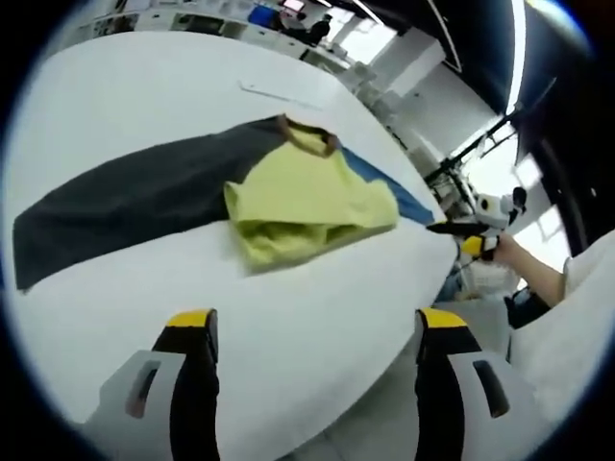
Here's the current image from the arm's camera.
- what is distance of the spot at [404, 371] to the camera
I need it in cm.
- 23 cm
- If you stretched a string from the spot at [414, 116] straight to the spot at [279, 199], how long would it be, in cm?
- 507 cm
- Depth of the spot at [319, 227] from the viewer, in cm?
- 22 cm
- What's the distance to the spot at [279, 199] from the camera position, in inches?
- 8 in
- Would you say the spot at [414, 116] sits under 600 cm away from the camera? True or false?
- true
